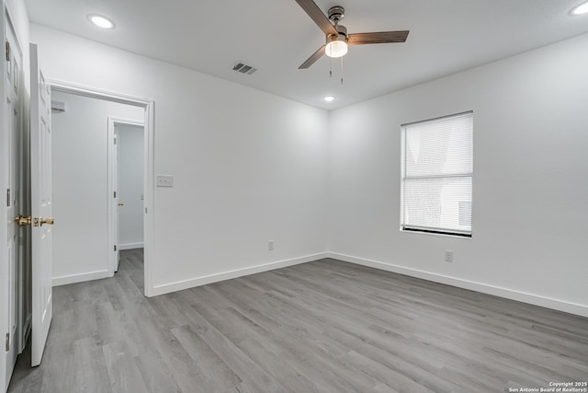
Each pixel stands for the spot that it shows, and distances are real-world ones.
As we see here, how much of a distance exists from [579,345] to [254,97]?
4177 mm

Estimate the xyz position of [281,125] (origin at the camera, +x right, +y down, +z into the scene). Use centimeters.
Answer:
(-19, -111, 436)

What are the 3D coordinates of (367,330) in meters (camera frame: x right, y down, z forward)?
(0.62, 1.12, 2.32)

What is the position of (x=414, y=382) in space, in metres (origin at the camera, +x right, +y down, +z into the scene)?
(0.73, 1.12, 1.68)

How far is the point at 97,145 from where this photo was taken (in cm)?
372

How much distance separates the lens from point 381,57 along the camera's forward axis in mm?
3029

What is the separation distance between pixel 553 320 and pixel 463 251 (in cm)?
101

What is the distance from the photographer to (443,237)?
357 centimetres

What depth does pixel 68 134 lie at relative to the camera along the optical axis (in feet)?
11.5

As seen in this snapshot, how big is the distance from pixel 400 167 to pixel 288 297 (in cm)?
239

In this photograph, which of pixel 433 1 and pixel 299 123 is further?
pixel 299 123

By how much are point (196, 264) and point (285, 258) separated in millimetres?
1461

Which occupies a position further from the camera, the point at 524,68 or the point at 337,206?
the point at 337,206

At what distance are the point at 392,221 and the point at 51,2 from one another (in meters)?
4.28

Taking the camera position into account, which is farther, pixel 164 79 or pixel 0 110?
pixel 164 79

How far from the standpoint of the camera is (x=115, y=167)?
3867 mm

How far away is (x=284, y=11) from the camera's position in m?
2.29

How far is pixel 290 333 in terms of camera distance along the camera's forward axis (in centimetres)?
228

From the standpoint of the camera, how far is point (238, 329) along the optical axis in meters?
2.33

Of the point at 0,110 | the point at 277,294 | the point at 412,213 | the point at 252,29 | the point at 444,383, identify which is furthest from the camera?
the point at 412,213

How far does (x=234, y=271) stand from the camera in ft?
12.4

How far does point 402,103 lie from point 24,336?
4675 mm

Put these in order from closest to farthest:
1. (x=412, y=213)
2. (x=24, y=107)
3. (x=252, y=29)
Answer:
(x=24, y=107) < (x=252, y=29) < (x=412, y=213)
